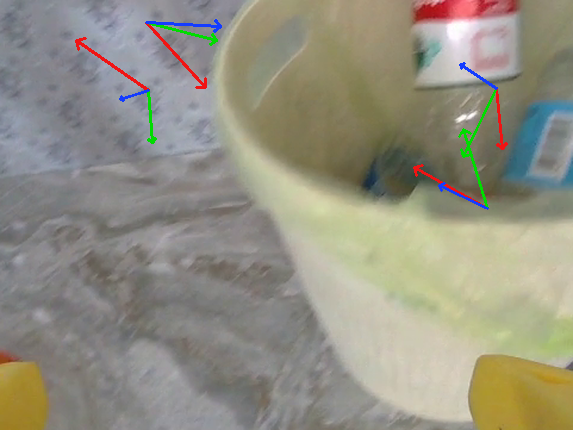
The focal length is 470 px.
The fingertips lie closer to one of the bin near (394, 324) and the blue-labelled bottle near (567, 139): the bin.
